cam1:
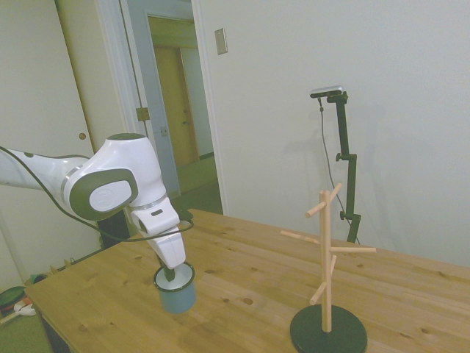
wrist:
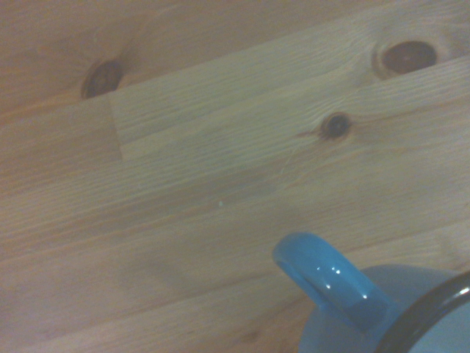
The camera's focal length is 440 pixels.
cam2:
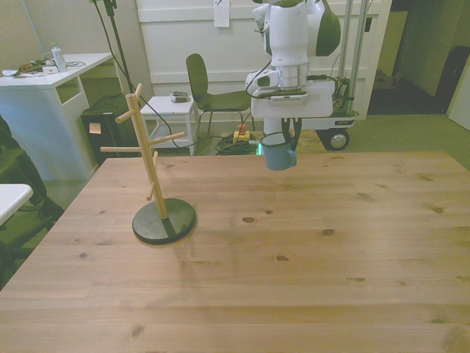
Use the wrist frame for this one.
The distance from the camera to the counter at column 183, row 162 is 27.9 cm.
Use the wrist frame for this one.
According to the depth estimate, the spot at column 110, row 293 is 27.4 cm from the camera.
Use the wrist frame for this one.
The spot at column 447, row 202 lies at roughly 25.8 cm from the camera.
